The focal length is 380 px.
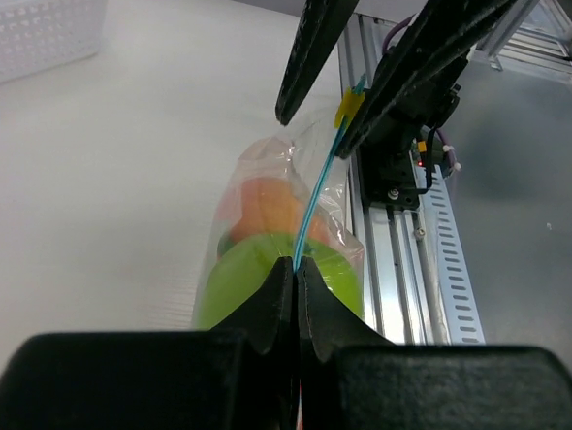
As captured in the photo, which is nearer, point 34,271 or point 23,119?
point 34,271

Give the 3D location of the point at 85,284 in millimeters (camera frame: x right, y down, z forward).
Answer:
(-167, 58, 315)

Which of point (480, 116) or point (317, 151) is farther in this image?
point (480, 116)

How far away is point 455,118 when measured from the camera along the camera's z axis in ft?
1.82

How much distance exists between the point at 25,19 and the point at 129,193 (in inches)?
7.22

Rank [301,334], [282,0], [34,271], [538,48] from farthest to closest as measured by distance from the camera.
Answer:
[538,48] > [282,0] > [34,271] > [301,334]

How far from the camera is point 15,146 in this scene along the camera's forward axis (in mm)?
370

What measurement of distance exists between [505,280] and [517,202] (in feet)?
0.42

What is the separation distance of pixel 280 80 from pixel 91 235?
12.45 inches

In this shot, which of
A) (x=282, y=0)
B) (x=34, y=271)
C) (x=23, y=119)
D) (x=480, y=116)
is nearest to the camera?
(x=34, y=271)

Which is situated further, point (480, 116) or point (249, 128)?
point (480, 116)

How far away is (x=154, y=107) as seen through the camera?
17.23 inches

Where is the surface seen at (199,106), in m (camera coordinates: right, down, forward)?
(-0.104, -0.130, 0.455)

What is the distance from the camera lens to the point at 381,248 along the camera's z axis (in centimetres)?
40.2

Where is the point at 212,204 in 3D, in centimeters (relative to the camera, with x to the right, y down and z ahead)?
(-7.4, -1.1, 38.5)

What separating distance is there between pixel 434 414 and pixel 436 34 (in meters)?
0.10

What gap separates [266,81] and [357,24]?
24.5 centimetres

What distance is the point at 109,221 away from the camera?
350mm

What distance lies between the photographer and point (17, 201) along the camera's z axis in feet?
1.12

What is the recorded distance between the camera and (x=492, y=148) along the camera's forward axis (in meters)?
0.54

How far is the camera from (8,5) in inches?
12.91

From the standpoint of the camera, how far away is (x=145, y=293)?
32.3 centimetres

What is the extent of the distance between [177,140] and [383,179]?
9.26 inches
